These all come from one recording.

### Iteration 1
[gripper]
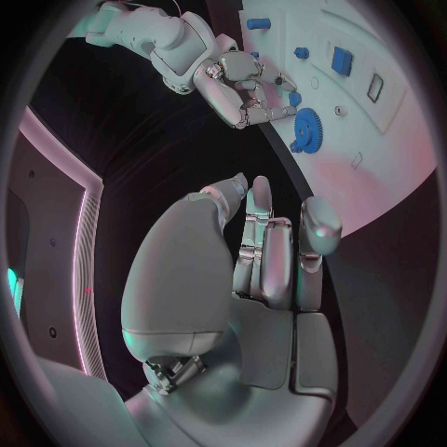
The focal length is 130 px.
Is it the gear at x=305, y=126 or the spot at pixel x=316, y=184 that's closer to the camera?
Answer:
gear at x=305, y=126
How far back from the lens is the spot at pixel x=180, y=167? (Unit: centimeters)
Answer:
79.9
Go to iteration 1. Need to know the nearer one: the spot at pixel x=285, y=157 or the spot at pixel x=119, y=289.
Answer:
spot at pixel x=285, y=157
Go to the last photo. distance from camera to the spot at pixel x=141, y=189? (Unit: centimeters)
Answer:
85.4

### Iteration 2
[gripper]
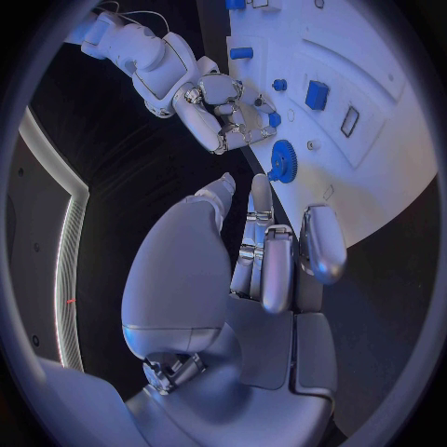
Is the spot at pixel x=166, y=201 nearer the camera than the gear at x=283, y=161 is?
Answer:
no
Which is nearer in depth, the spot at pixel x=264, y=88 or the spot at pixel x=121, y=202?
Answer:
spot at pixel x=264, y=88
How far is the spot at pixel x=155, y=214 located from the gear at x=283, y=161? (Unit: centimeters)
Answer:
75.9
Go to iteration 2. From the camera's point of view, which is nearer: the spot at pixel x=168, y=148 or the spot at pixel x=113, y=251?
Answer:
spot at pixel x=113, y=251
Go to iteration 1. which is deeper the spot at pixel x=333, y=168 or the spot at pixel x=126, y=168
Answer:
spot at pixel x=126, y=168
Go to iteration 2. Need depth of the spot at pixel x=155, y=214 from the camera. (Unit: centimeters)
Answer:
72.1
